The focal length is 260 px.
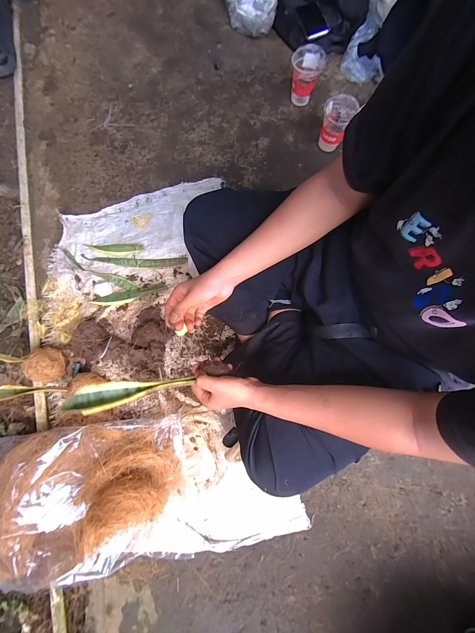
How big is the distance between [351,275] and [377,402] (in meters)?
0.196

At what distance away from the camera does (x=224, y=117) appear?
82.0cm

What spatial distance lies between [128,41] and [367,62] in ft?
2.557

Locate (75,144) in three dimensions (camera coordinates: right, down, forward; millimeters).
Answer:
(-490, -519, 799)

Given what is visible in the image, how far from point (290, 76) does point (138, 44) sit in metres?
0.520

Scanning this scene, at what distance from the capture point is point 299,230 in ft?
1.405

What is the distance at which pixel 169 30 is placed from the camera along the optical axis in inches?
35.56

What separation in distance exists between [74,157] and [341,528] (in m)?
1.224

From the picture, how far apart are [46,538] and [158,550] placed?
0.761 feet

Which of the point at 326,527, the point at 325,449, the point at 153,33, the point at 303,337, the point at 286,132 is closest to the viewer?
the point at 325,449

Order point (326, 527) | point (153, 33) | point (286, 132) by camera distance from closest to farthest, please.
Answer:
point (326, 527), point (286, 132), point (153, 33)

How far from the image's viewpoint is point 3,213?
0.748 meters

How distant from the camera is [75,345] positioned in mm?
657

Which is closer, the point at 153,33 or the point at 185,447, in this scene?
the point at 185,447

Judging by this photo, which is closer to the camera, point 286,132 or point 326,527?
point 326,527

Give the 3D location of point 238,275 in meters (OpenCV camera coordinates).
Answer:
(0.001, -0.073, 0.472)

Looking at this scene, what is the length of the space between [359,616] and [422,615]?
0.129 m

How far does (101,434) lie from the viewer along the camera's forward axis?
57.2 cm

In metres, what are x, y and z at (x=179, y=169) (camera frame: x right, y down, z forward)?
(-0.170, -0.432, 0.777)

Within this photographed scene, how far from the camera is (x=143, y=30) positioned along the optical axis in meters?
0.909

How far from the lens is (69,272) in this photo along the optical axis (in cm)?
68.8

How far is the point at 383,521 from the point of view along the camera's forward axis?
613mm
